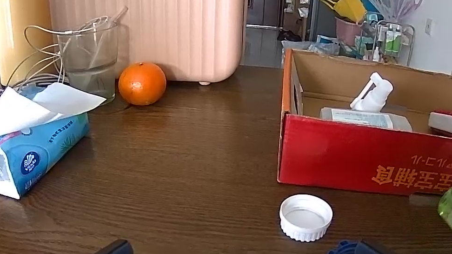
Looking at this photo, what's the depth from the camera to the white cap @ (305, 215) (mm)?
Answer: About 269 mm.
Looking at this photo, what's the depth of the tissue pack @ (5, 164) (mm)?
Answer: About 251 mm.
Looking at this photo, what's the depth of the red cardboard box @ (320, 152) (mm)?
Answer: About 293 mm.
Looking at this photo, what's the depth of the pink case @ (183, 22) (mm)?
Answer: About 453 mm.
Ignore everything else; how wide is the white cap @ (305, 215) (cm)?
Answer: I'd estimate 4.0 cm.
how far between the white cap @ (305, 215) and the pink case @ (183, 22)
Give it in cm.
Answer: Just about 32.5 cm.
